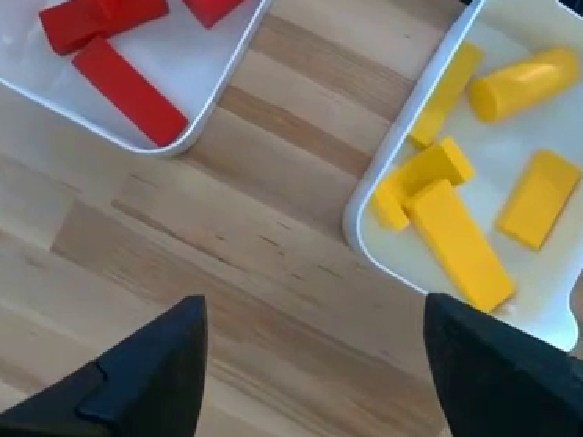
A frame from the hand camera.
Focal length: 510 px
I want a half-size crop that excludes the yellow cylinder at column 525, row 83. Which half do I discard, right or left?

right

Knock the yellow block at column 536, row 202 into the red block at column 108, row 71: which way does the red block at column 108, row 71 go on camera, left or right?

left

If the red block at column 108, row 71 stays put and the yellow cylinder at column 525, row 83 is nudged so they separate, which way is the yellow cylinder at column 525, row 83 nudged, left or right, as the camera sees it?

right

